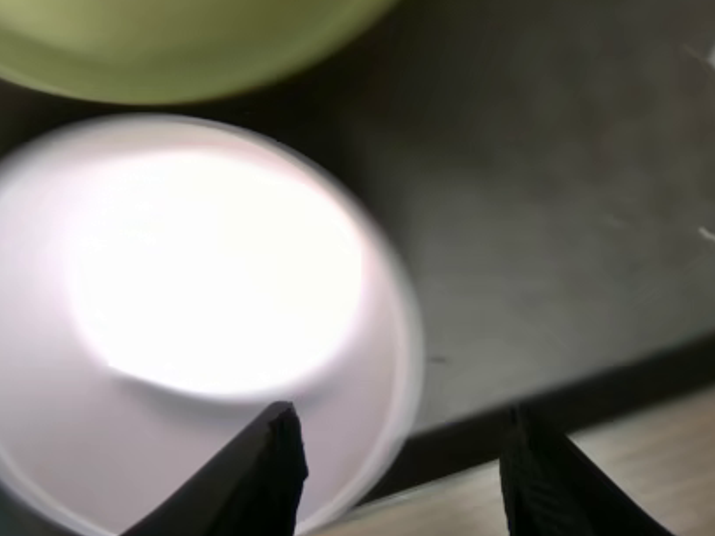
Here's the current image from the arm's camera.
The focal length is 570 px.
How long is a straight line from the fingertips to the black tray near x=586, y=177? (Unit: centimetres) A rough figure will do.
Roughly 12 cm.

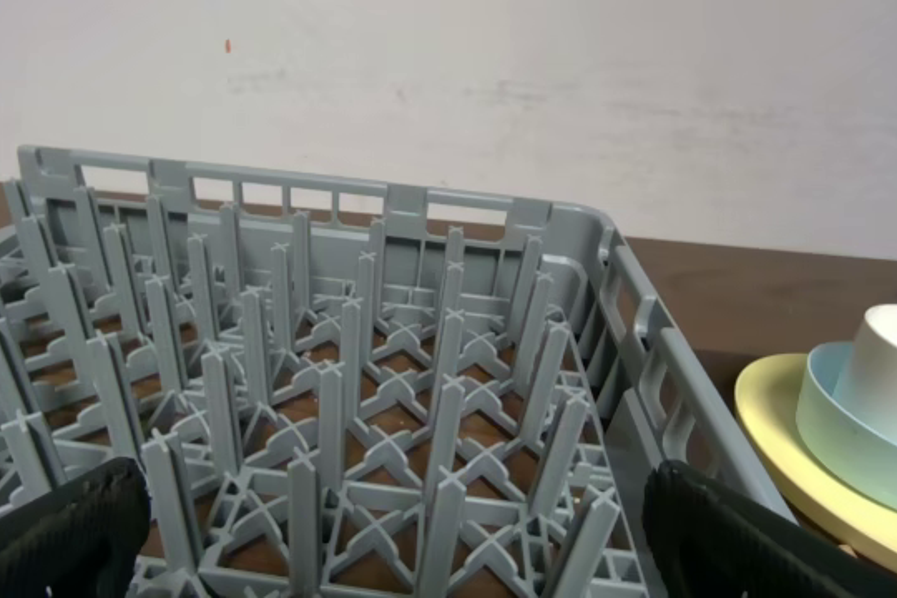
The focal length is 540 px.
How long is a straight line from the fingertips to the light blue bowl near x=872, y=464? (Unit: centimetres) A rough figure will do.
Roughly 34 cm.

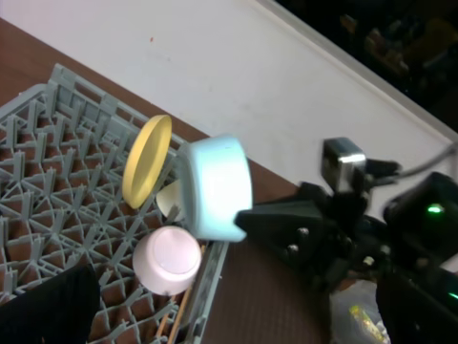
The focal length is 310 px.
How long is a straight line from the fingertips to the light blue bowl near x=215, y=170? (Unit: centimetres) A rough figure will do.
Roughly 19 cm.

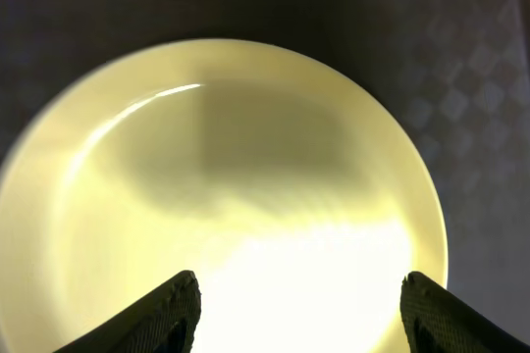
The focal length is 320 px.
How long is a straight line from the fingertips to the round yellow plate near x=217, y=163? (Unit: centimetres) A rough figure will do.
Roughly 7 cm.

